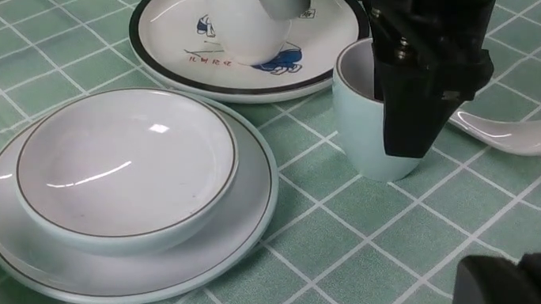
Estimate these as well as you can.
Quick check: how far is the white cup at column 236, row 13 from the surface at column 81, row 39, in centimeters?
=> That's roughly 15.7 cm.
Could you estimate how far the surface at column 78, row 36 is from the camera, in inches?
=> It's 23.1 in away.
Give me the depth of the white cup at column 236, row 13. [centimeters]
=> It's roughly 50.3 cm from the lens.
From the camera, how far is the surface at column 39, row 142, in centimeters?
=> It's 42.8 cm away.
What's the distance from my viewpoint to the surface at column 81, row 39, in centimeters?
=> Approximately 58.5 cm.
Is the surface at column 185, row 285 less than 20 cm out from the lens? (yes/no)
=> no
